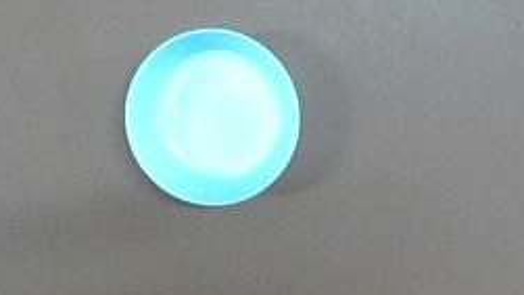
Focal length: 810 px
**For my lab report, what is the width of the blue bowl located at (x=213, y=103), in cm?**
Approximately 12.3 cm.

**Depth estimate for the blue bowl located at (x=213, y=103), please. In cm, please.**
Approximately 58.6 cm.

